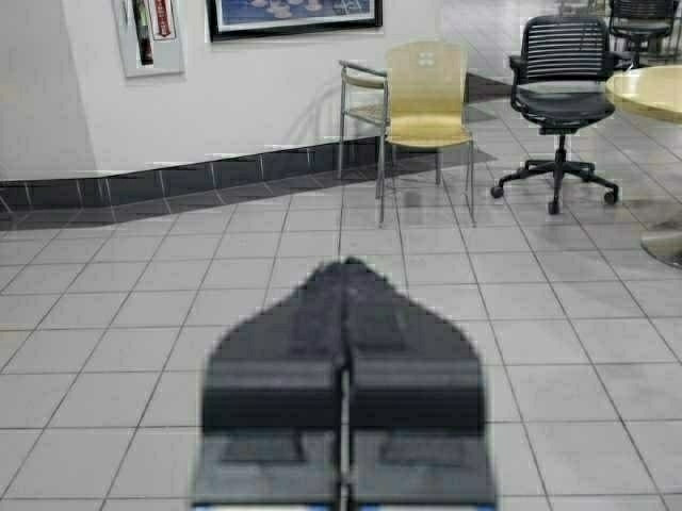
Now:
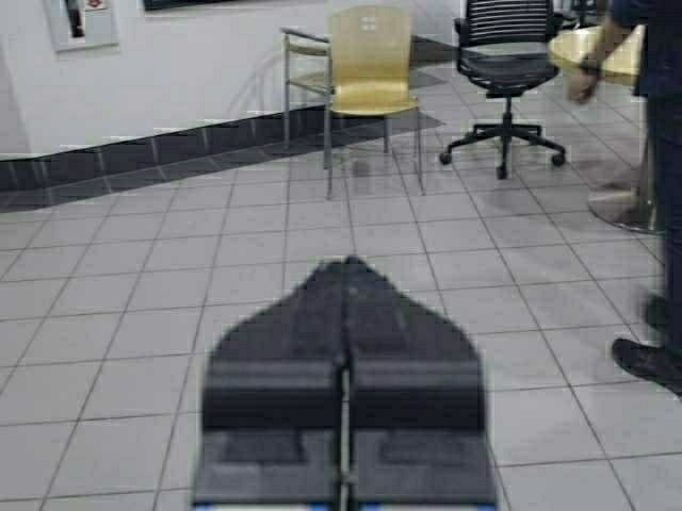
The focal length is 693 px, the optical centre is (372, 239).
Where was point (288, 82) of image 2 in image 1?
[344, 113]
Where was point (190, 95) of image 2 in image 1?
[250, 122]
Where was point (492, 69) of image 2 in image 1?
[545, 106]
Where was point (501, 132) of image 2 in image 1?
[553, 168]
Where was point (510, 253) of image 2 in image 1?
[562, 288]
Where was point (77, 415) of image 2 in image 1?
[136, 422]
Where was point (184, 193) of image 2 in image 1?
[241, 216]
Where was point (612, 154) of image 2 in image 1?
[665, 194]
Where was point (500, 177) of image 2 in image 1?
[551, 212]
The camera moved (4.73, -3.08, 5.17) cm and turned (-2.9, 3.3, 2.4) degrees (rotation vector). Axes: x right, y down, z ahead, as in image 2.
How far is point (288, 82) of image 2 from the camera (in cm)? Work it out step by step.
In image 1: (344, 113)
Lens distortion: small
Without the rotation = (344, 113) rotated by (2.9, -3.3, -2.4) degrees = (297, 78)
Shift in x = 297 − 288 = 9 px, too small to triangulate
Estimated depth ≈ 341.4 cm
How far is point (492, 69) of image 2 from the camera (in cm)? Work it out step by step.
In image 1: (545, 106)
Lens distortion: small
Without the rotation = (545, 106) rotated by (2.9, -3.3, -2.4) degrees = (498, 65)
Shift in x = 498 − 492 = 6 px, too small to triangulate
Estimated depth ≈ 312.4 cm
